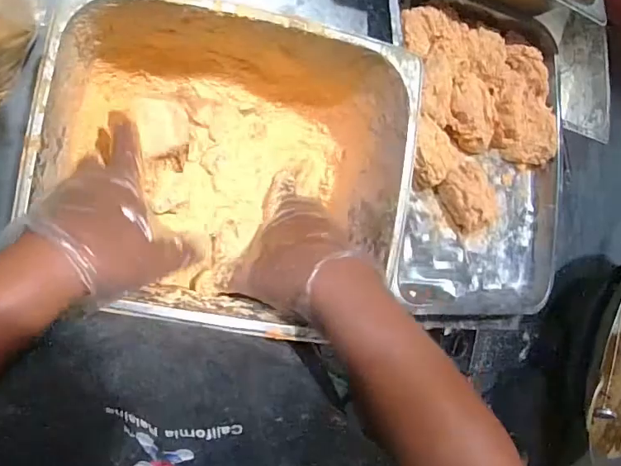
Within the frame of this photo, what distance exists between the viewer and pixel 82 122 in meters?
0.446

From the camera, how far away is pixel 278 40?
42.2 cm

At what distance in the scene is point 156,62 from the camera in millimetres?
487

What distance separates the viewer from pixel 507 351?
0.867 m

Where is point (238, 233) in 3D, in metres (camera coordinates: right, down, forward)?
(-0.064, 0.000, 0.453)

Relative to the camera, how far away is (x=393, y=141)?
1.514 ft

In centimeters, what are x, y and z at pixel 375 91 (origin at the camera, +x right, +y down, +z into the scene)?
(6.7, -13.2, 47.0)

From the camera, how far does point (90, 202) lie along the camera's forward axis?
0.337 metres

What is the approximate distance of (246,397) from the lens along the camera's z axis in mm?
292

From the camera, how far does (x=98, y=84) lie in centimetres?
46.2

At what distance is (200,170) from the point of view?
46.6cm

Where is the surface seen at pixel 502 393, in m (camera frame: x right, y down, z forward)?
(0.386, 0.297, 0.891)
